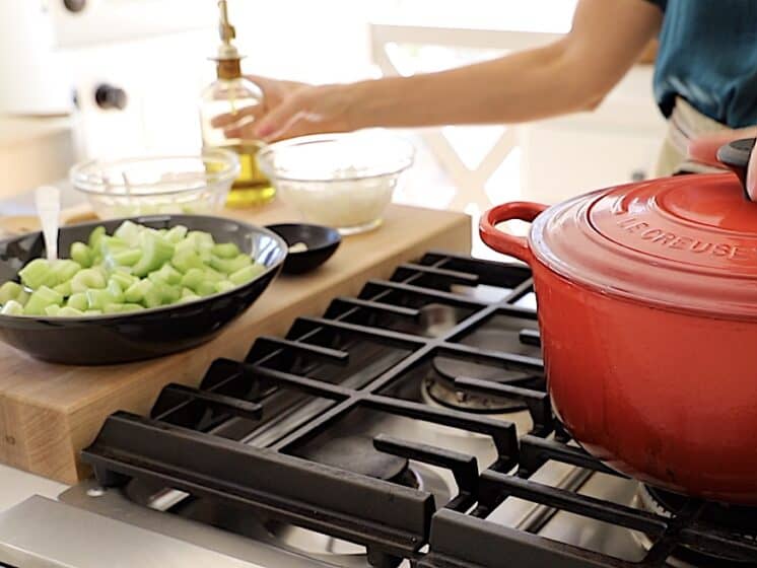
<question>Farther one, the small glass bowl seen at (158, 184) or the pot rim seen at (751, 312)?</question>
<answer>The small glass bowl, by depth.</answer>
<question>What's the overall length of the small glass bowl seen at (158, 184)?</question>
<answer>I make the small glass bowl seen at (158, 184) about 0.14 m.</answer>
<question>From the small glass bowl seen at (158, 184), how far is the pot rim seen at (751, 312)?</question>
<answer>I get 0.73 m.</answer>
<question>depth of the black bowl seen at (313, 242)</question>
<answer>Estimated at 1.30 m.</answer>
